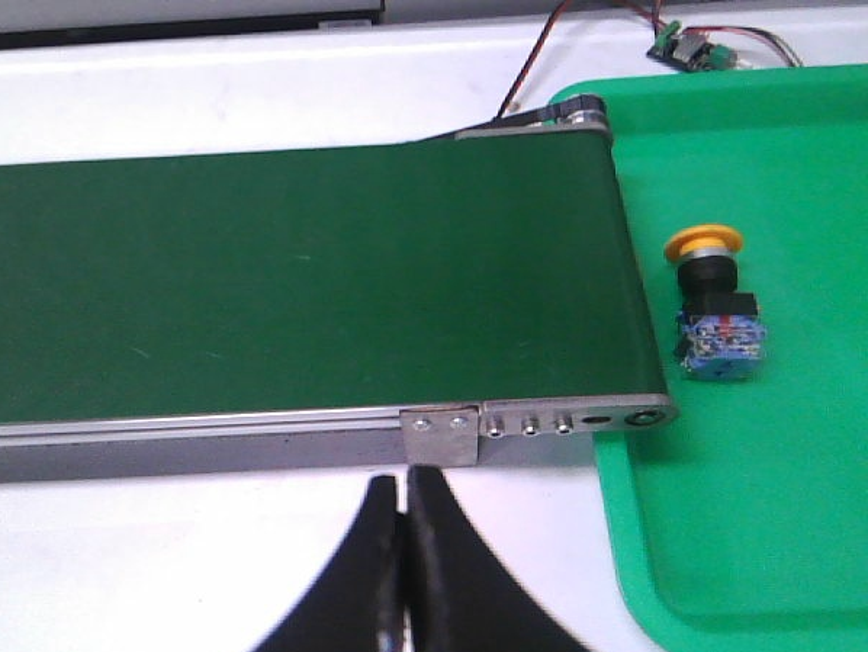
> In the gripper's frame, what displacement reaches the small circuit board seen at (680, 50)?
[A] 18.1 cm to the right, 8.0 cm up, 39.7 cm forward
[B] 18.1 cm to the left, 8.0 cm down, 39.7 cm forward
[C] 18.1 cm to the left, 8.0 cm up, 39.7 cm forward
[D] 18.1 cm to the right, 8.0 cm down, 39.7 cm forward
A
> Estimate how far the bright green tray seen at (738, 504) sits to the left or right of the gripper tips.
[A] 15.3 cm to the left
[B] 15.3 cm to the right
B
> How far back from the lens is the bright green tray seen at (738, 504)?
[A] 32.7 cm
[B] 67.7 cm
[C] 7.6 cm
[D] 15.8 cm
A
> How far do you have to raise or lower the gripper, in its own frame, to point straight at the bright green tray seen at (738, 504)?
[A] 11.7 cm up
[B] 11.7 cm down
B
